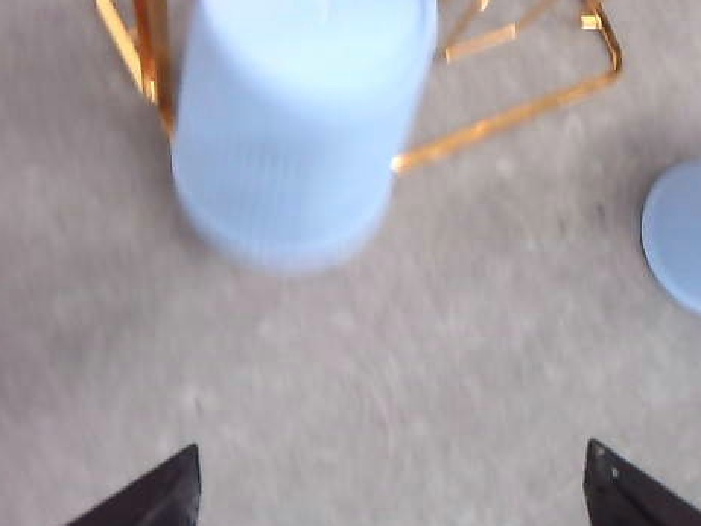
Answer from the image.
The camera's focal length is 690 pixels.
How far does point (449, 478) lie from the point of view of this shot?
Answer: I'd estimate 11.8 inches.
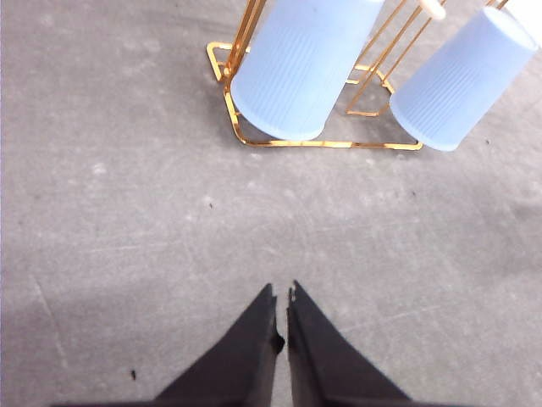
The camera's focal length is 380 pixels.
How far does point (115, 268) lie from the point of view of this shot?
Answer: I'd estimate 9.3 inches.
